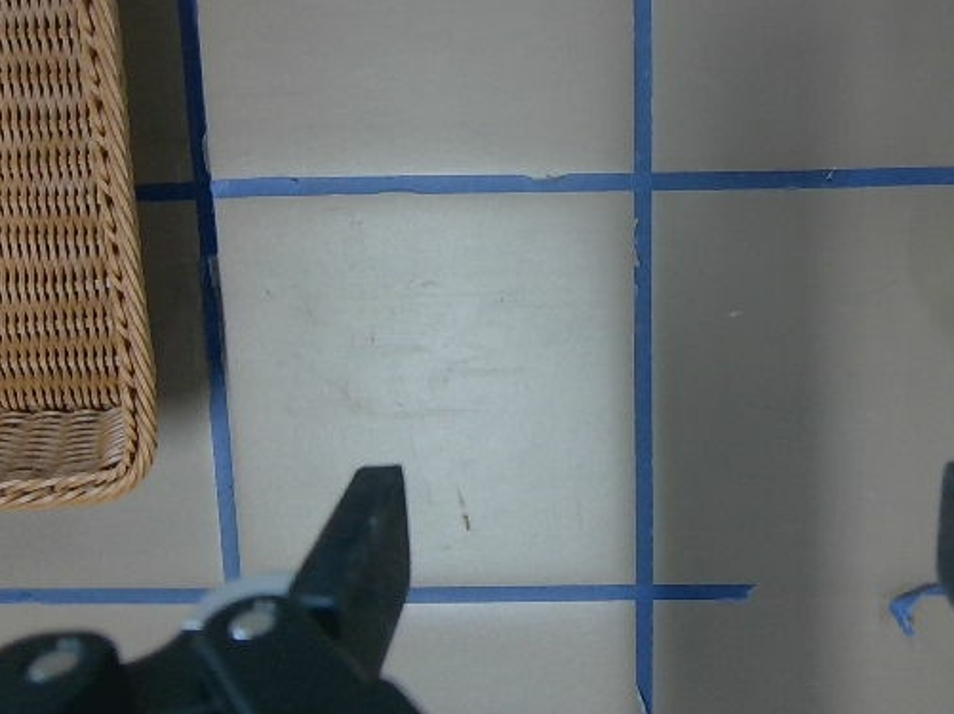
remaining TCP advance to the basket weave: 29.7 cm
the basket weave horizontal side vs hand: left
